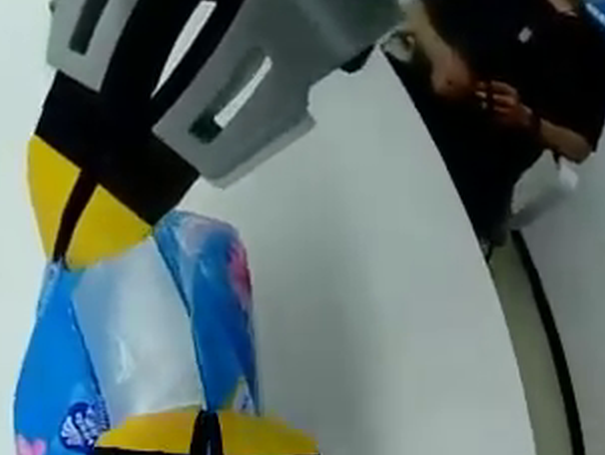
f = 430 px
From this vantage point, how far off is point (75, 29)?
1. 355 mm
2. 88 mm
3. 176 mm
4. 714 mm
2
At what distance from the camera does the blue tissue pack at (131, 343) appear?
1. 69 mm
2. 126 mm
2
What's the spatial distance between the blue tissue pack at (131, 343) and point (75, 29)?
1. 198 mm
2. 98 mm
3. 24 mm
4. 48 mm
2
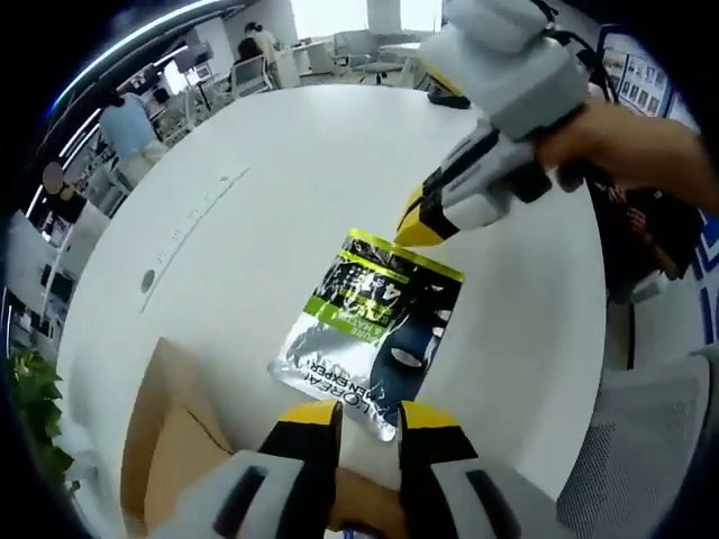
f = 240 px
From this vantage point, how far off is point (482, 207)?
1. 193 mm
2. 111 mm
2
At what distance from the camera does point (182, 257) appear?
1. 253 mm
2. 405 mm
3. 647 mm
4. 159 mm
1
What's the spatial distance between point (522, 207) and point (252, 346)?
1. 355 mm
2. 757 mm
1
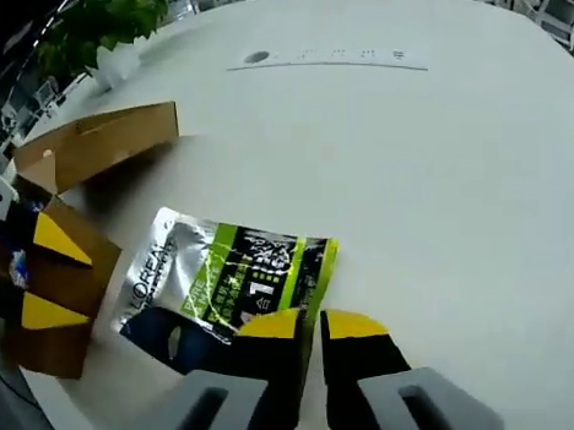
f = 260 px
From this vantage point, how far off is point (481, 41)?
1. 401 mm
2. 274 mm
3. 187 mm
2
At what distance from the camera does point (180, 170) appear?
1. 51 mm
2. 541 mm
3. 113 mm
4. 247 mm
4
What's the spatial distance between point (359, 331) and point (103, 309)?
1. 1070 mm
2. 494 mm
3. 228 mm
3
